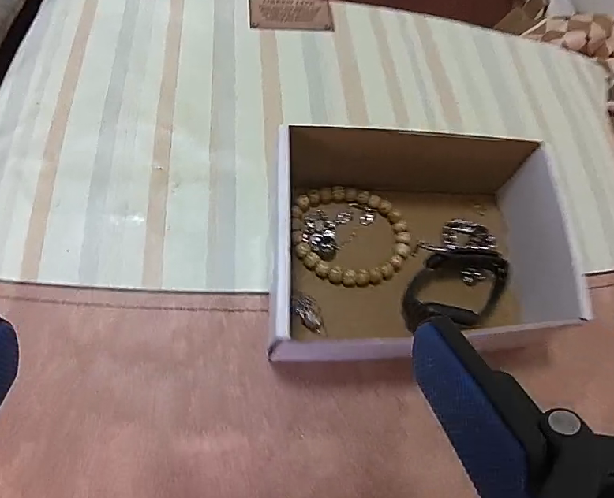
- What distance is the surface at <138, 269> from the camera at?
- ~0.291 m
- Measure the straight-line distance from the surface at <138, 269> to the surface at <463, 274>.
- ~0.215 m
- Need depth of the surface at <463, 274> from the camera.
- ~0.322 m
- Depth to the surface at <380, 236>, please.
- ~0.324 m
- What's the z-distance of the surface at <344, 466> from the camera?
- ~0.268 m
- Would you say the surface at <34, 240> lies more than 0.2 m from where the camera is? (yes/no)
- yes
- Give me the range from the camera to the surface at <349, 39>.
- ~0.393 m
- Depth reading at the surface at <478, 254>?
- ~0.305 m
